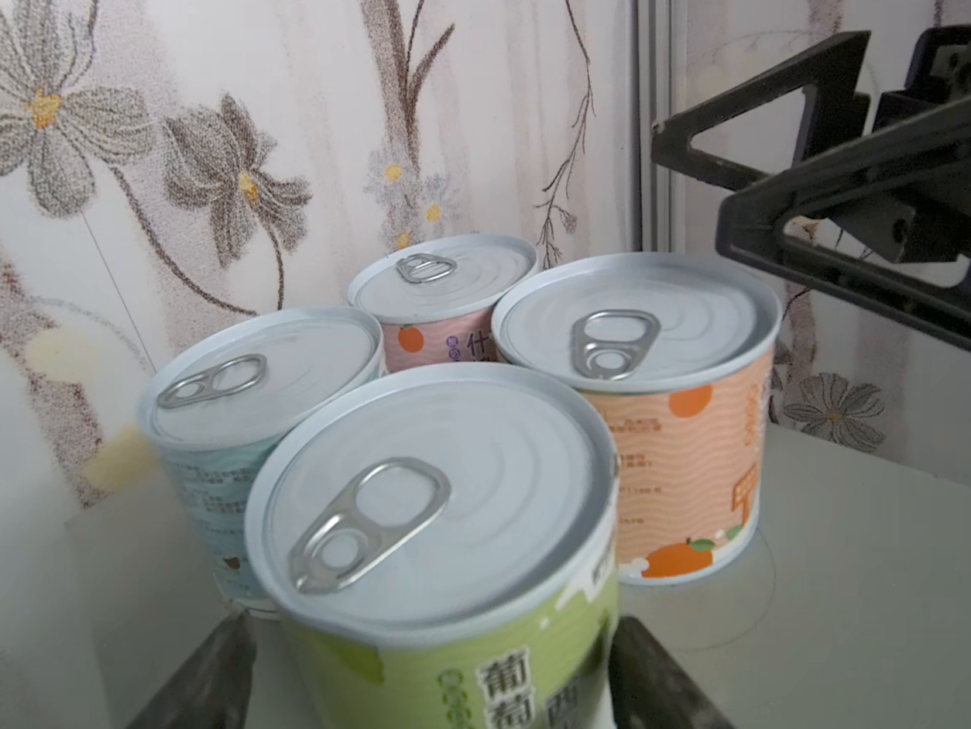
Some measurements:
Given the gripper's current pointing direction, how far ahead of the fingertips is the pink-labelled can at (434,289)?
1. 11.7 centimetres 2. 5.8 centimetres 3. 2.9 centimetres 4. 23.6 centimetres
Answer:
1
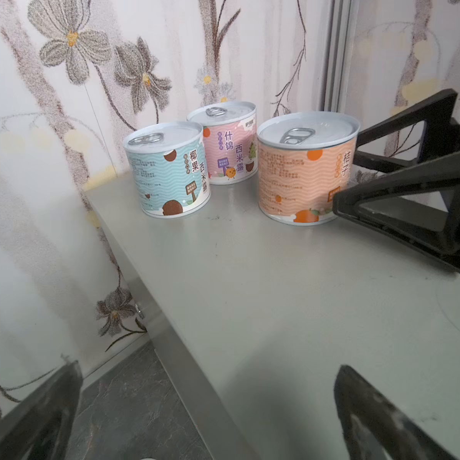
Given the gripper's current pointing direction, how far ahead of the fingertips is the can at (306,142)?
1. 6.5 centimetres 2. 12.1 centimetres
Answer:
2
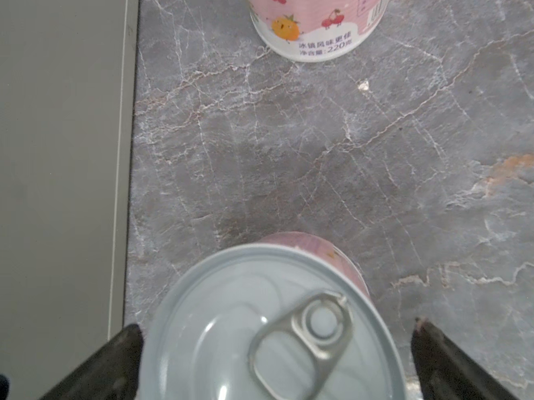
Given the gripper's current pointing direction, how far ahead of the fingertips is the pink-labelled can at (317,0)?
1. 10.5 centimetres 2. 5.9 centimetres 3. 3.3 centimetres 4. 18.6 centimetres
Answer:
2
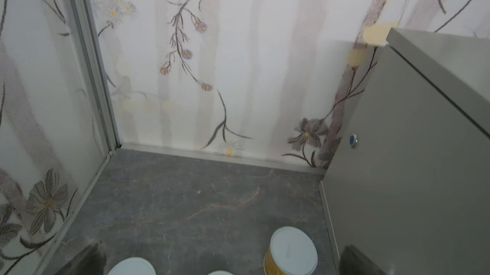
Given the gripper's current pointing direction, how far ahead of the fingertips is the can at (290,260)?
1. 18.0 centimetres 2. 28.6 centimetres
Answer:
1
